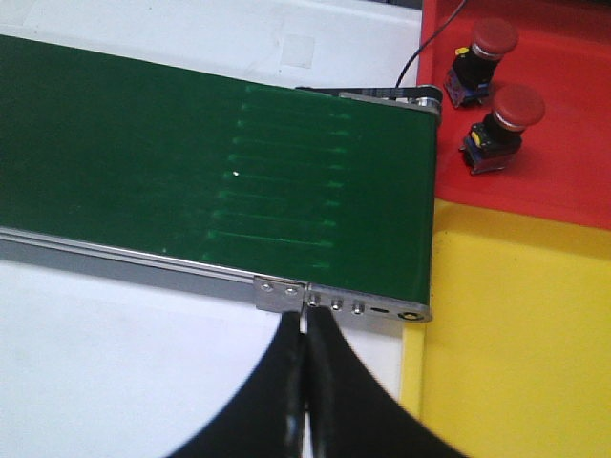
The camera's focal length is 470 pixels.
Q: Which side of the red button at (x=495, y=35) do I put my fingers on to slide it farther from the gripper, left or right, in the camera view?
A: left
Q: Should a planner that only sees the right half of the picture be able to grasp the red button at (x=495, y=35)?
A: yes
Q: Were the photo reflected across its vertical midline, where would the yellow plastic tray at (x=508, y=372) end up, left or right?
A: left
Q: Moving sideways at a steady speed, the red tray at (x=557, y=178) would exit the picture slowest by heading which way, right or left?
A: left
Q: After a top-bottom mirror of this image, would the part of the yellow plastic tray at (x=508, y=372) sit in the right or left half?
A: right
